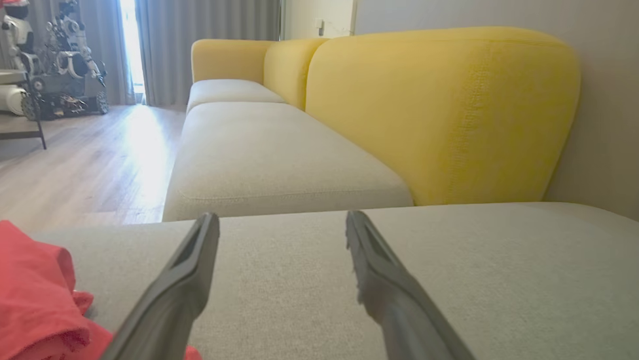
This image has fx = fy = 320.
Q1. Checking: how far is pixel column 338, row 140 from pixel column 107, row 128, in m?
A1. 2.196 metres

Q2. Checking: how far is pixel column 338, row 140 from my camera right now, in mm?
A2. 1022 millimetres

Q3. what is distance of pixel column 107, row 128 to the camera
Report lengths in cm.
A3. 234.6 centimetres

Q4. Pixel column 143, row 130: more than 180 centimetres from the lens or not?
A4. yes

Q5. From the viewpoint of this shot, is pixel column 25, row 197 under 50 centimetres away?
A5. no

